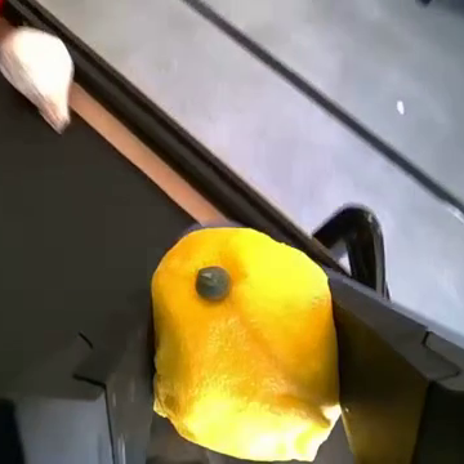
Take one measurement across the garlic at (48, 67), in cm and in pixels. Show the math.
Real size ≈ 4.3 cm
Edges: (22, 93), (67, 51)
Size in the image = √((67 - 22)² + (93 - 51)²) = 62 px
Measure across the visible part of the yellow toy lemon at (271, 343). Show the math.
Real size ≈ 3.8 cm
Edges: (156, 346), (335, 342)
Size in the image = √((335 - 156)² + (346 - 342)²) = 179 px
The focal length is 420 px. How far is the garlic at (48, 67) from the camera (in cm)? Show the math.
Distance = focal length · real size / size in the image = 420 · 4.3 / 62 = 29.1 cm
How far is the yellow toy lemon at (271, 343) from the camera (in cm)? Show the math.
Distance = focal length · real size / size in the image = 420 · 3.8 / 179 = 8.9 cm
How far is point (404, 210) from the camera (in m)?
1.501
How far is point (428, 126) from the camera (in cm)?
173.4
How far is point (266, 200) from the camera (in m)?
0.290
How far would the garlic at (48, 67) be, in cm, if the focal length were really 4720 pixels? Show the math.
Distance = focal length · real size / size in the image = 4720 · 4.3 / 62 = 327.4 cm
